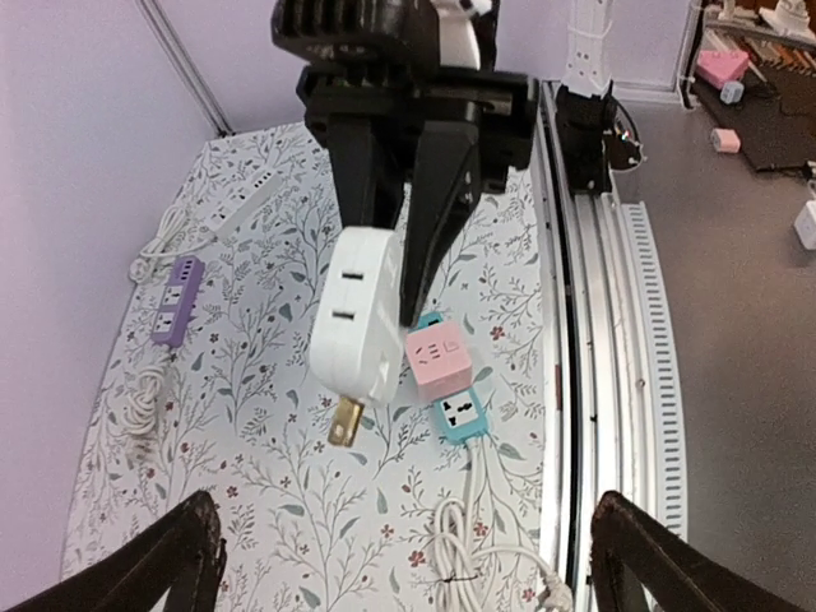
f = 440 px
### Is the pink cube plug seen at [440, 362] more than 0.024 meters wide, edge to edge? Reply YES or NO.
YES.

### How far off is the pink cube plug seen at [440, 362] from whoever took this picture?
0.43 meters.

